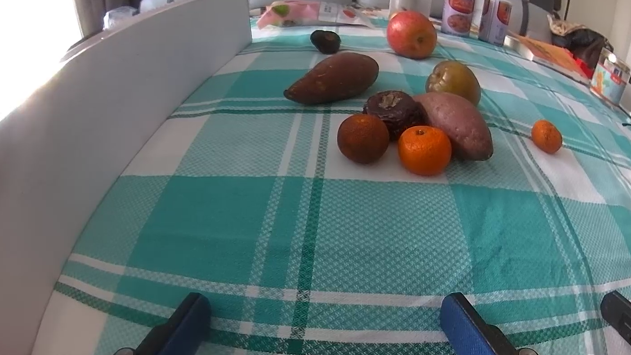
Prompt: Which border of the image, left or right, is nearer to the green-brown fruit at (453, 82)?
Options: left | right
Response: right

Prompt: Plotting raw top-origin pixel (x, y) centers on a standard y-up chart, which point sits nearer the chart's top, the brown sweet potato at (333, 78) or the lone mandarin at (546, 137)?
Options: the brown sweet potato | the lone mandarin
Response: the lone mandarin

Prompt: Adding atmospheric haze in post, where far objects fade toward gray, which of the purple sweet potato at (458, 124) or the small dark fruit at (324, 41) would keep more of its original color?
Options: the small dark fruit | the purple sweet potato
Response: the purple sweet potato

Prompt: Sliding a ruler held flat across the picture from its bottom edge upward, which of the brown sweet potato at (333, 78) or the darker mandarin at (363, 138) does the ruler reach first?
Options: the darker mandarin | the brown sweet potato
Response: the darker mandarin

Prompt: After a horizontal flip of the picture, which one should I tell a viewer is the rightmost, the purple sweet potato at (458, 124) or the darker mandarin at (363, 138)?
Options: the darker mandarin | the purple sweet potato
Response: the darker mandarin

